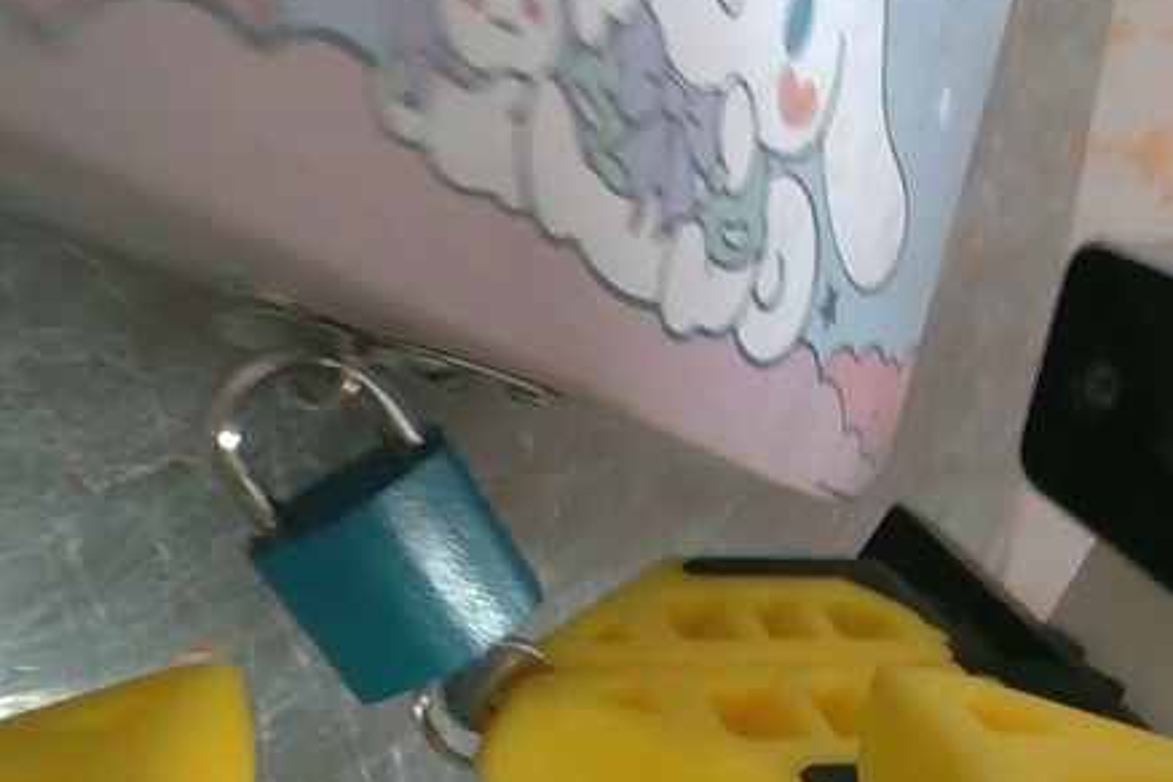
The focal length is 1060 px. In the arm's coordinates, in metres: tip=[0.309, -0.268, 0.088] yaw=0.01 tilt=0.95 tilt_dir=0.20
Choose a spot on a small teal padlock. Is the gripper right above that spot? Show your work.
Small teal padlock: at (389, 558)
Where the gripper would land: (321, 609)
Offset right in the picture ≈ 0.006 m
Offset up in the picture ≈ 0.005 m
Picture right, in the arm's axes = (cos(yaw), sin(yaw)) = (cos(0.01), sin(0.01)) = (1.000, 0.010)
Picture up, in the arm's axes = (-sin(yaw), cos(yaw)) = (-0.010, 1.000)
Move = offset right × picture right + offset up × picture up = 0.006 × (1.000, 0.010) + 0.005 × (-0.010, 1.000) = (0.006, 0.005) m
New position = tip + move = (0.309, -0.268) + (0.006, 0.005) = (0.315, -0.263) m
Length of the move = √(0.006² + 0.005²) = 0.008 m
Lined up (within 0.02 m)? 0.008 < 0.02, so yes
